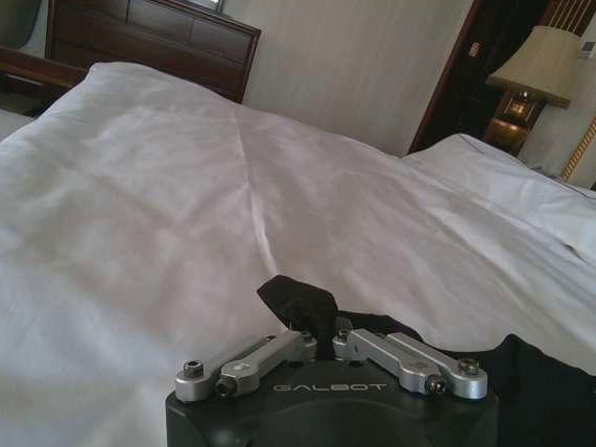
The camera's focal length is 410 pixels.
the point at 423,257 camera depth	0.5 metres
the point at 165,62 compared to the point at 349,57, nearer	the point at 165,62
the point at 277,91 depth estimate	3.2 metres
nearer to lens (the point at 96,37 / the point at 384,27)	the point at 96,37
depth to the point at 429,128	3.4 metres
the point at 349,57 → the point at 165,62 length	1.4 metres
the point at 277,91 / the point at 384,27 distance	0.9 metres
